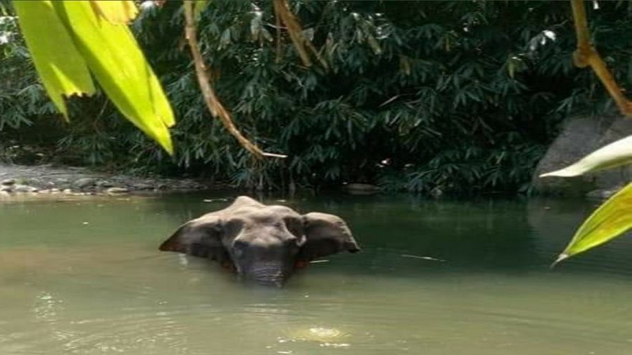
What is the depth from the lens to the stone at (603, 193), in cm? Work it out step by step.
Edges: (586, 194), (619, 189)
Real size across the line of sight ≈ 37.6 cm
Size in the image = √((619 − 586)² + (194 − 189)²) = 33 px
Focal length ≈ 1080 px
Depth = focal length × real size / size in the image = 1080 × 37.6 / 33 = 1230.5 cm
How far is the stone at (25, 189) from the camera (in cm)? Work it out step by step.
Edges: (12, 188), (38, 189)
Real size across the line of sight ≈ 32.0 cm
Size in the image = √((38 − 12)² + (189 − 188)²) = 26 px
Depth = focal length × real size / size in the image = 1080 × 32.0 / 26 = 1329.2 cm
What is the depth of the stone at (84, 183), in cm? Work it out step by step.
Edges: (73, 184), (96, 181)
Real size across the line of sight ≈ 30.4 cm
Size in the image = √((96 − 73)² + (184 − 181)²) = 23 px
Depth = focal length × real size / size in the image = 1080 × 30.4 / 23 = 1427.5 cm
